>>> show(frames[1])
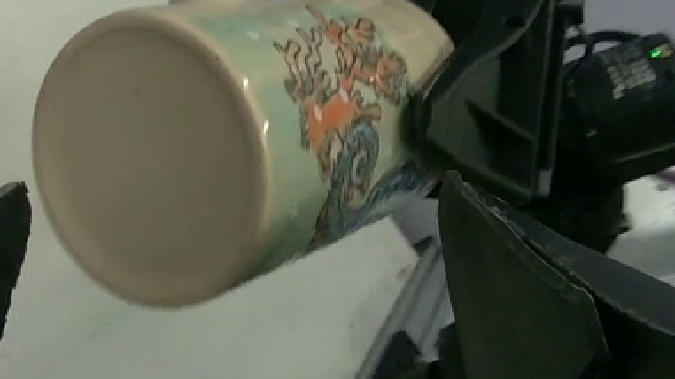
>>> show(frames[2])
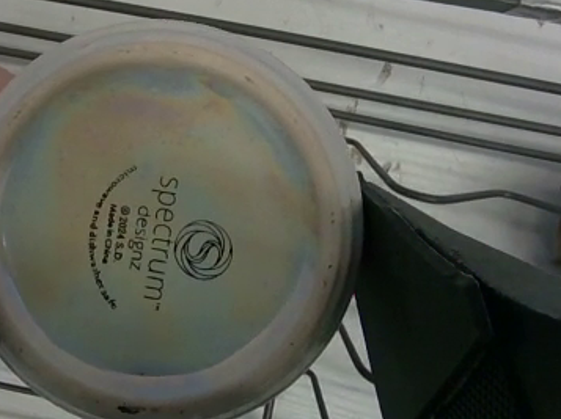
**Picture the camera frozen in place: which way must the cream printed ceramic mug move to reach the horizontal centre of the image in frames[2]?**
right

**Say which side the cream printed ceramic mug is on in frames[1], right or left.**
left

